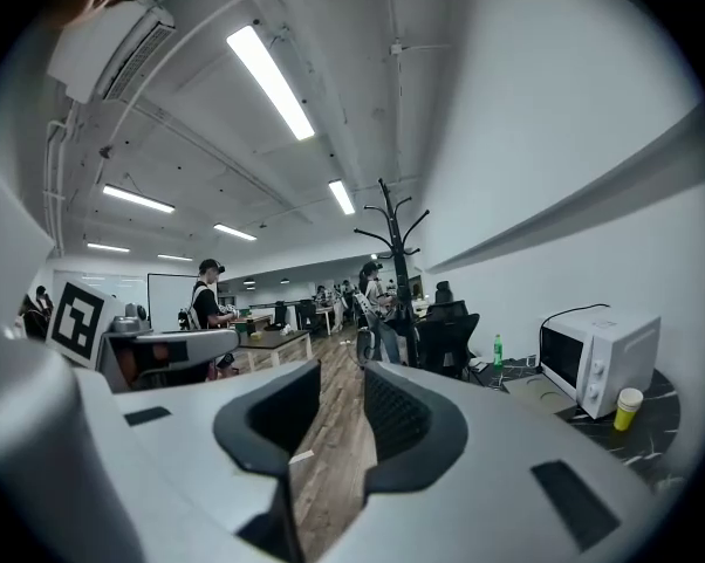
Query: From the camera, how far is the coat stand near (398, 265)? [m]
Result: About 0.852 meters.
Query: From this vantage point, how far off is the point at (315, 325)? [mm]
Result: It's roughly 4485 millimeters from the lens.
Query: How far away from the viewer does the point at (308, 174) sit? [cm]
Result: 288.5 centimeters.
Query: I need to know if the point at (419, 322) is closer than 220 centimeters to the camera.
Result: Yep.
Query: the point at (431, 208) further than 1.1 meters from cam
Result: Yep.
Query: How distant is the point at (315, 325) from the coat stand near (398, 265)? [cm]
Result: Just about 401.7 centimeters.
